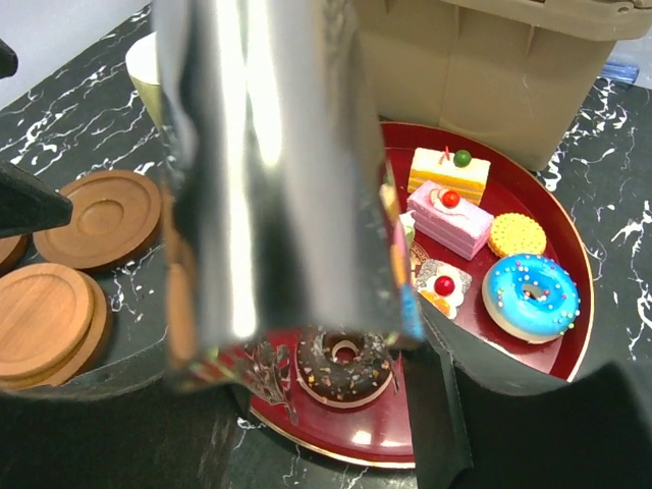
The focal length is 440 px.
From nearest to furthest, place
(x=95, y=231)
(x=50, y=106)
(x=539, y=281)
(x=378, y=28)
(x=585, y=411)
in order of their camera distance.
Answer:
(x=585, y=411), (x=539, y=281), (x=378, y=28), (x=95, y=231), (x=50, y=106)

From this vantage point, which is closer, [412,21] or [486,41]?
[486,41]

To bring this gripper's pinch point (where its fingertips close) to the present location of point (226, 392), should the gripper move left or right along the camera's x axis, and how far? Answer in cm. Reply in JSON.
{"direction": "left", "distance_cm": 2.4}

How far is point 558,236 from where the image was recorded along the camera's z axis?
1.150ft

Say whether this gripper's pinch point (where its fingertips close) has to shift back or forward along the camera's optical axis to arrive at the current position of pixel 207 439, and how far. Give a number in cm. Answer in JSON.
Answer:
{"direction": "back", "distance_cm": 5.8}

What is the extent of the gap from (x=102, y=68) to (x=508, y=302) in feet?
1.72

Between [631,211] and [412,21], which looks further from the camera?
[631,211]

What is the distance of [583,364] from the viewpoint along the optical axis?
305 millimetres

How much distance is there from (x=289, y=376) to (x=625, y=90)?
1.558ft

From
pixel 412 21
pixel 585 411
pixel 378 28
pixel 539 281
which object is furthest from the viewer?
pixel 378 28

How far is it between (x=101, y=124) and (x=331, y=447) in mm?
410

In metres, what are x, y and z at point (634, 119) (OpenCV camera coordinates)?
(0.325, -0.132, 0.445)

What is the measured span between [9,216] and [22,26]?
533mm

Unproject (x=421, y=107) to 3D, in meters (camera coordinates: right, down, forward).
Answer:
(0.090, -0.129, 0.413)

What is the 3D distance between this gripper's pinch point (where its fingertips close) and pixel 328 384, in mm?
149

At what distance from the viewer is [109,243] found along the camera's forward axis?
383mm

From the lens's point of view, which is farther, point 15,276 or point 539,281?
point 15,276

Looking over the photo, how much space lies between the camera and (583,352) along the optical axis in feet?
0.93

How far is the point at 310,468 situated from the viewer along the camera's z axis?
0.926ft

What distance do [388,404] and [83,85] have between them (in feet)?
1.62

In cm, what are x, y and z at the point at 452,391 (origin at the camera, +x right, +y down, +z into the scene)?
(2.2, 2.5, 7.4)

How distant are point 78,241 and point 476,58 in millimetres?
362

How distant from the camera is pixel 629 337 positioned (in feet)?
1.03

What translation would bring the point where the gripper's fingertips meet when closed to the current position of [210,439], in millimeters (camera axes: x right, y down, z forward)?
(-25, 22, -56)

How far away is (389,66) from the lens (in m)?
0.40

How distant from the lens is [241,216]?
72 millimetres

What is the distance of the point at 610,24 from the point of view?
0.849ft
